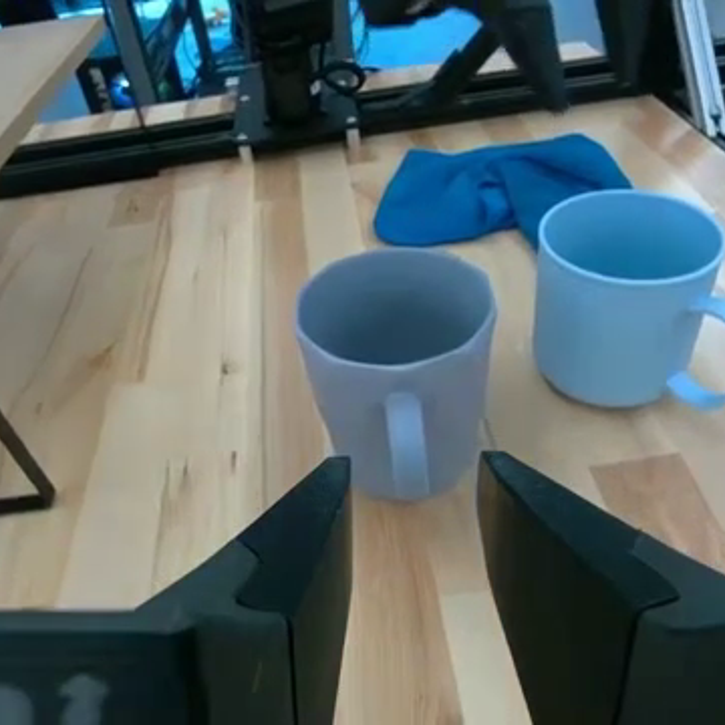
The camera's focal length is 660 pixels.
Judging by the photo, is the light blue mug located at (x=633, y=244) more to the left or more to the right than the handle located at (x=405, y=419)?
right

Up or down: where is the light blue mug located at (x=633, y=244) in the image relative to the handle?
up

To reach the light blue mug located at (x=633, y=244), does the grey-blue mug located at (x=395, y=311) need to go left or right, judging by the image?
right

